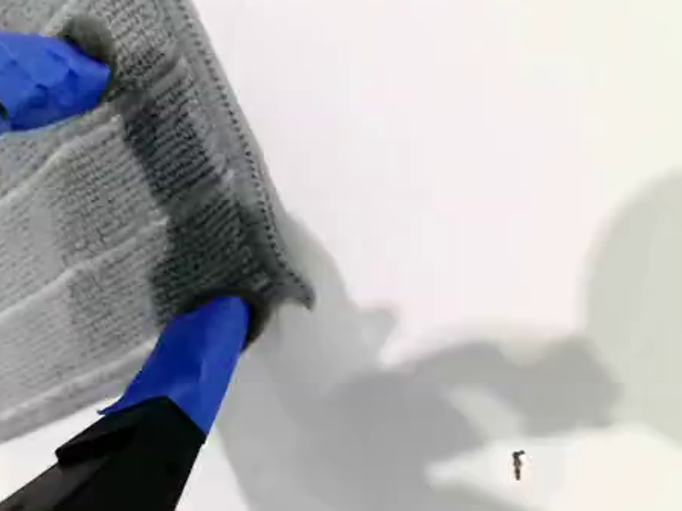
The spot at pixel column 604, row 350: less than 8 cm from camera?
no
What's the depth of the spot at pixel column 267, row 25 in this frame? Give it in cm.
14.5 cm
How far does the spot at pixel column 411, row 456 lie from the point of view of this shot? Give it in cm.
15.9 cm
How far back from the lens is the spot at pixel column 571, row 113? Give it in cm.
12.4 cm
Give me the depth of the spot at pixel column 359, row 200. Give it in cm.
14.8 cm
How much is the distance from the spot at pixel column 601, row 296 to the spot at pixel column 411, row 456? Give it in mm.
57 mm
